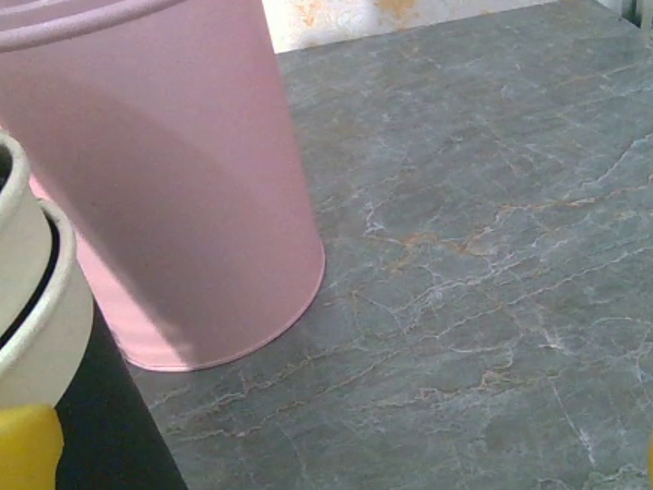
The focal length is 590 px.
What's the distance from my viewpoint to the spot at pixel [210, 68]?
A) 32.6 cm
B) 17.3 cm

B

I need the depth offset of the spot at pixel [545, 62] relative to the spot at pixel [267, 432], please.
A) 7.1 cm
B) 17.6 cm
C) 11.2 cm
D) 4.5 cm

B

In this image, is the pink cup at [156, 147] over 7 cm away from the camera?
A) No
B) Yes

B

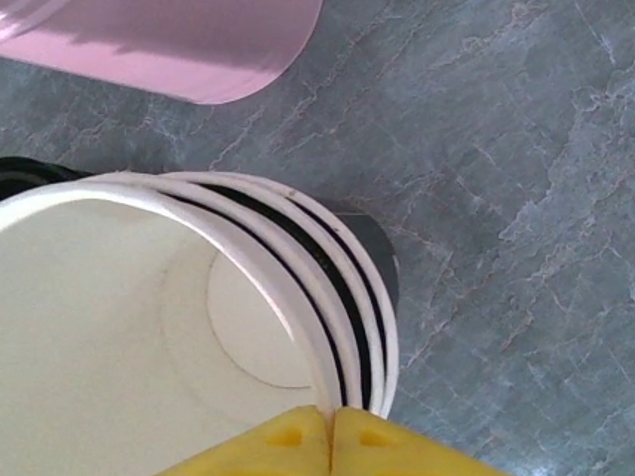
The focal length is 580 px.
What's the distance from my viewpoint to the spot at pixel [134, 132]?
A) 54.8 cm
B) 26.9 cm

B

I need the depth offset of the spot at pixel [425, 113] relative to the top paper cup at [48, 389], please.
A) 9.9 cm
B) 5.6 cm

A

In this image, is the spot at pixel [411, 54] over 10 cm away from the camera?
A) Yes
B) No

A

